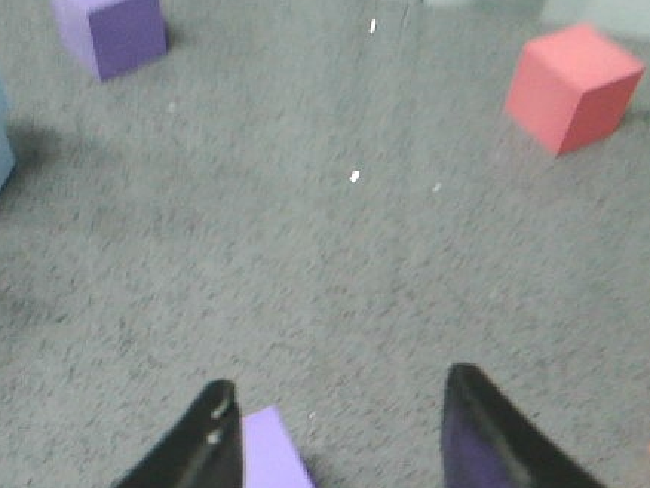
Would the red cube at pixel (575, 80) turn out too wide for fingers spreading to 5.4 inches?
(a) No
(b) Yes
a
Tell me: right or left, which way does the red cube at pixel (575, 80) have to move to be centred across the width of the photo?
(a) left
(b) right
a
